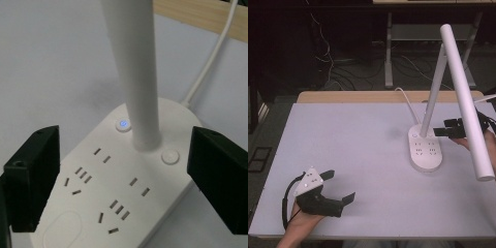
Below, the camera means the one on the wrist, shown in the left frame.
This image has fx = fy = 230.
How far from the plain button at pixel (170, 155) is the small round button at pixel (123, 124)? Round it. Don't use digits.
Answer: five centimetres
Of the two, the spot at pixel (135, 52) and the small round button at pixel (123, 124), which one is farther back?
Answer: the small round button at pixel (123, 124)
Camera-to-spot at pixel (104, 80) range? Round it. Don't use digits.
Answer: twenty-nine centimetres
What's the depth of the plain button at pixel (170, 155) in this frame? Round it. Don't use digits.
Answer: nineteen centimetres
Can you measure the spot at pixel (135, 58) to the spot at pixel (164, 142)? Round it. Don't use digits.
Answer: ten centimetres
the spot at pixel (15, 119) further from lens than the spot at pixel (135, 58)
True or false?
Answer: true
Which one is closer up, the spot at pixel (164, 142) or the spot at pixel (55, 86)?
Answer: the spot at pixel (164, 142)
